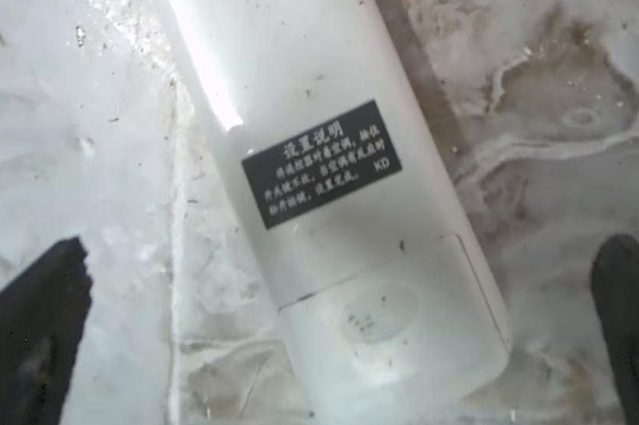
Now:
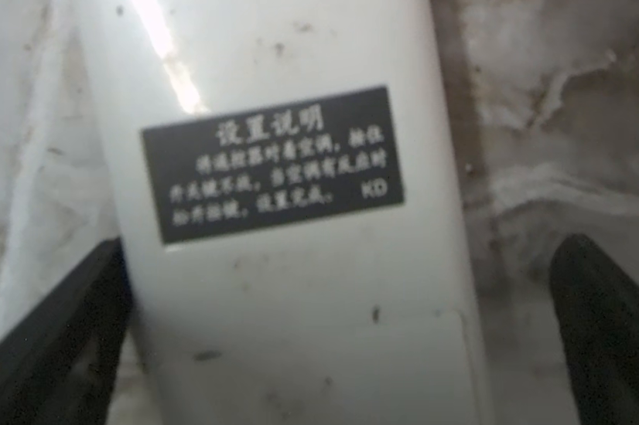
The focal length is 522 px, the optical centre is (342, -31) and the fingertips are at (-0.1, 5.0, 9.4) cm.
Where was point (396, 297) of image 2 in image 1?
[412, 231]
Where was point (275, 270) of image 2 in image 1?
[335, 230]
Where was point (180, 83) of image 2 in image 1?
[257, 127]
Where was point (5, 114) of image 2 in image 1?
[159, 184]
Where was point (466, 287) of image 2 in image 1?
[458, 217]
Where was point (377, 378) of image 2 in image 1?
[414, 289]
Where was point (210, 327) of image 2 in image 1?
[304, 277]
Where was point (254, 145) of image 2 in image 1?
[306, 154]
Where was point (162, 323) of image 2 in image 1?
[275, 281]
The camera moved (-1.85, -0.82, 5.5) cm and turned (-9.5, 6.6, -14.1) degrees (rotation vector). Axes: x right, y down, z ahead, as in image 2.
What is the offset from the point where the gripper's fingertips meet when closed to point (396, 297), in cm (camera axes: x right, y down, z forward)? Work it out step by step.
Same point in image 1: (412, 231)
Lens distortion: small
Corrected for the turn = (412, 231) rotated by (9.5, -6.6, 14.1) degrees = (298, 132)
Parallax in y = 132 − 297 = -165 px
Pixels from centre = 132 − (-31) = 163 px
Depth = (focal length × move down − pixels from centre × move ahead) / parallax = (522 × (-0.82) − 163 × 5.5) / (-165) = (-428.04 − 896.5) / (-165) = -1324.54 / (-165) = 8.0 cm
Right of the camera ≈ 0.8 cm
Down from the camera ≈ 4.7 cm
From the fingertips = (right, down, depth) − fingertips = (0.8, 4.7, 8.0) − (-0.1, 5.0, 9.4) = (0.9, -0.3, -1.4) cm
Is that point where the fingertips would close? yes
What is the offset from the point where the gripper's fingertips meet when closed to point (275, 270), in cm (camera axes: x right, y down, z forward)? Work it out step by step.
Same point in image 1: (335, 230)
Lens distortion: small
Corrected for the turn = (335, 230) rotated by (9.5, -6.6, 14.1) degrees = (227, 117)
Parallax in y = 117 − 270 = -153 px
Pixels from centre = 117 − (-31) = 148 px
Depth = (focal length × move down − pixels from centre × move ahead) / parallax = (522 × (-0.82) − 148 × 5.5) / (-153) = (-428.04 − 814) / (-153) = -1242.04 / (-153) = 8.1 cm
Right of the camera ≈ -1.1 cm
Down from the camera ≈ 4.4 cm
From the fingertips = (right, down, depth) − fingertips = (-1.1, 4.4, 8.1) − (-0.1, 5.0, 9.4) = (-1.0, -0.6, -1.3) cm
Is that point where the fingertips would close? maybe
